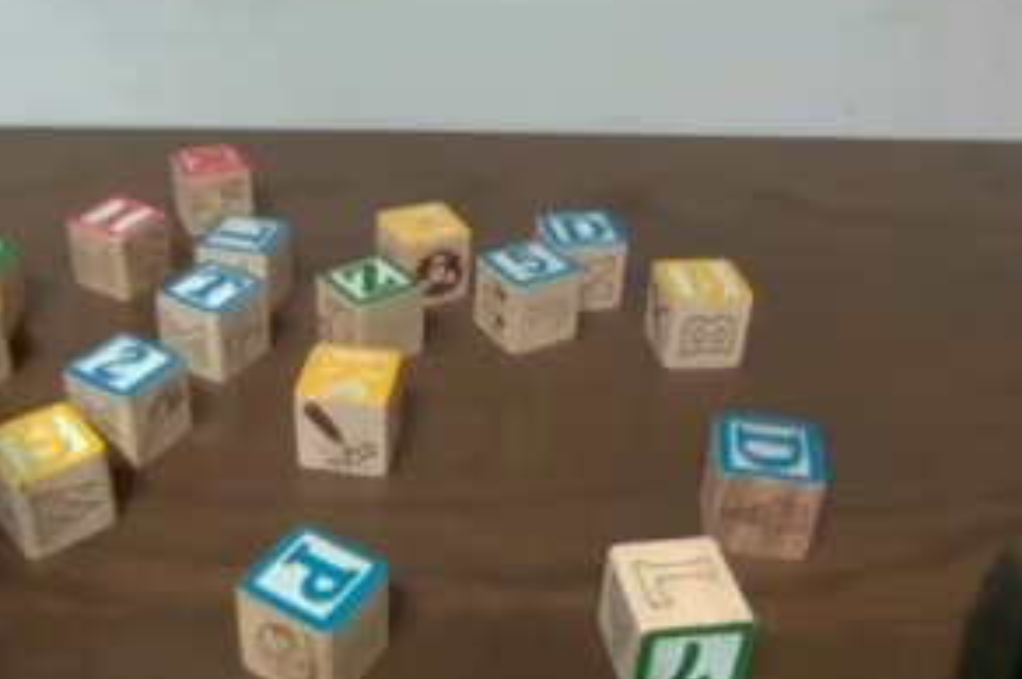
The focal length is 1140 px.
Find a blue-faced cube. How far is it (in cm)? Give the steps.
Location: (313, 589)
Edge pixels: (242, 579), (383, 650)
Apparent size = sqrt((383 - 242)^2 + (650 - 579)^2) = 158 px
Actual size ≈ 4.2 cm
Distance = focal length * actual size / apparent size = 1140 * 4.2 / 158 = 30.3 cm
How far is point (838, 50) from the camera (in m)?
0.60
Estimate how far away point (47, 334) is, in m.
0.45
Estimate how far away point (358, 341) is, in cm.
41.8
